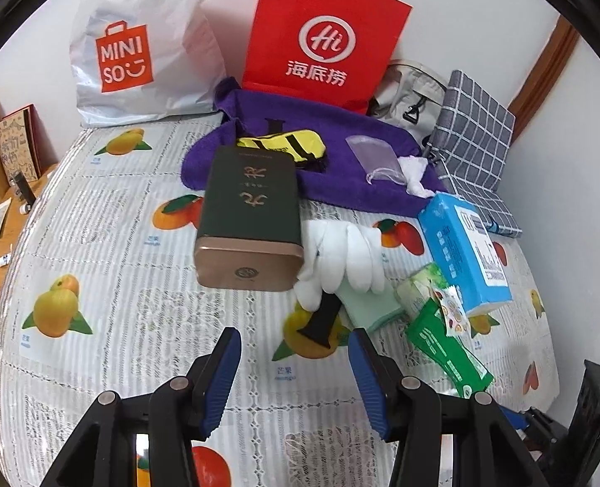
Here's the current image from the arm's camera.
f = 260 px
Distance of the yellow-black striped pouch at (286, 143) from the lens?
12.7 in.
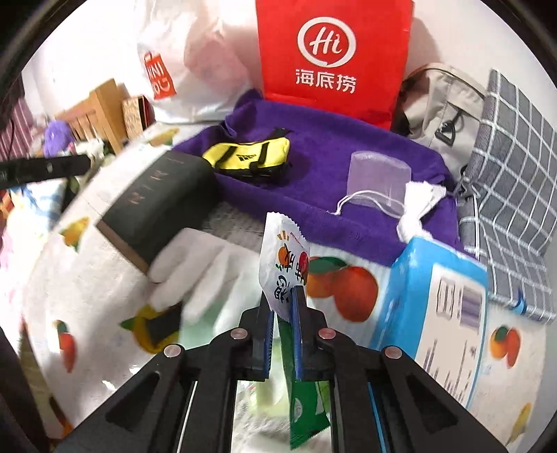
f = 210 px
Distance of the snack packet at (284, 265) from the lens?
4.0 in.
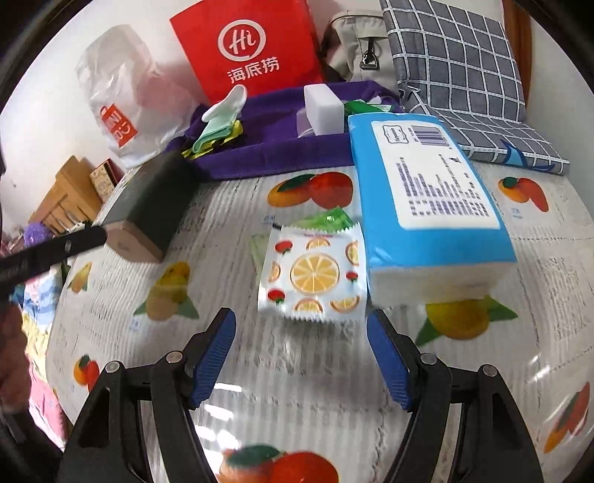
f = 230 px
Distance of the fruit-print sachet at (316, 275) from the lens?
5.3 in.
